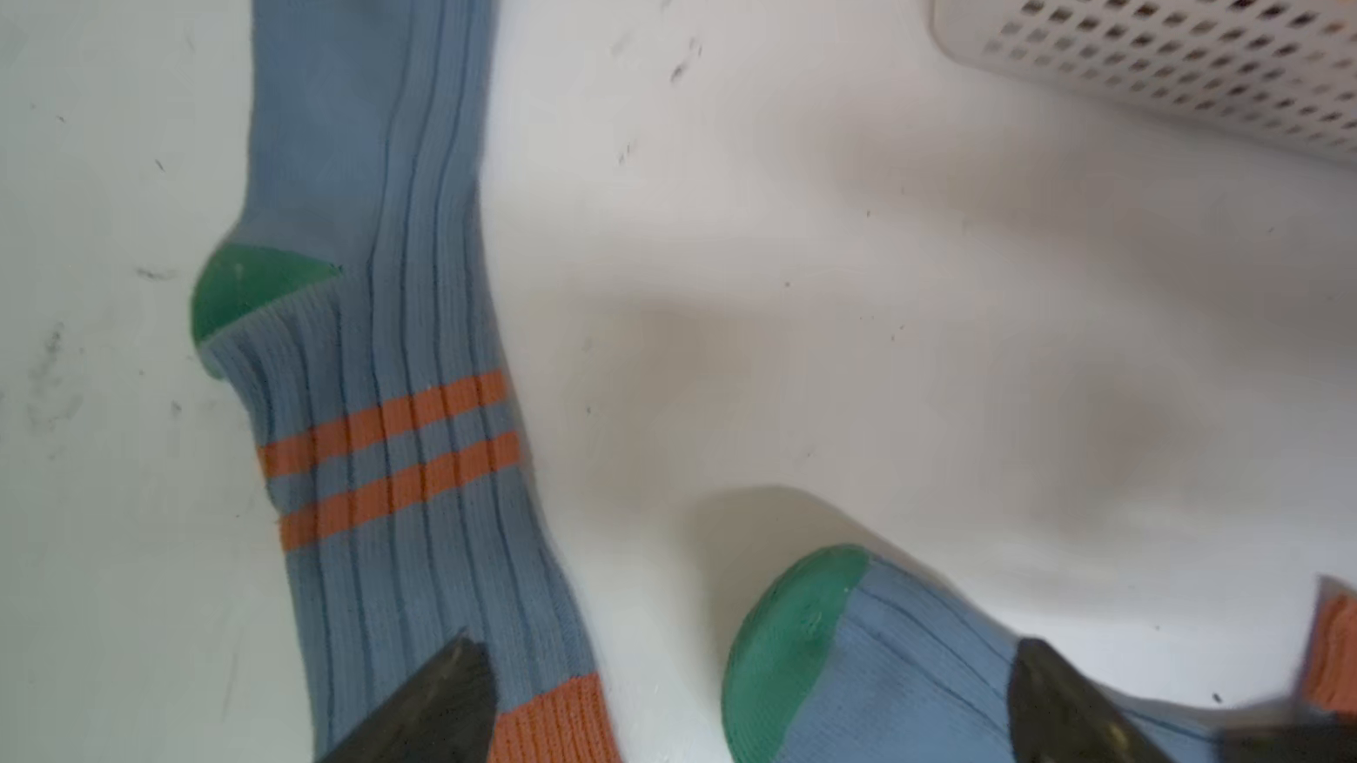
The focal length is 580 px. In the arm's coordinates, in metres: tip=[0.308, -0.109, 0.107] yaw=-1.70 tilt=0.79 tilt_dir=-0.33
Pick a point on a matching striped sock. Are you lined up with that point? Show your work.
Matching striped sock: at (342, 298)
Where the gripper would land, going straight down: (688, 600)
Offset right in the image: about -0.110 m
Offset up in the image: about 0.083 m
Image right, in the arm's axes = (cos(yaw), sin(yaw)) = (cos(-1.70), sin(-1.70)) = (-0.129, -0.992)
Image up, in the arm's axes = (-sin(yaw), cos(yaw)) = (0.992, -0.129)
Move = offset right * image right + offset up * image up = -0.110 * (-0.129, -0.992) + 0.083 * (0.992, -0.129) = (0.097, 0.098) m
Target = tip + move = (0.308, -0.109) + (0.097, 0.098) = (0.405, -0.011) m
Distance to move = sqrt(0.097^2 + 0.098^2) = 0.138 m
Lined up (within 0.02 m)? 0.138 >= 0.02, so no
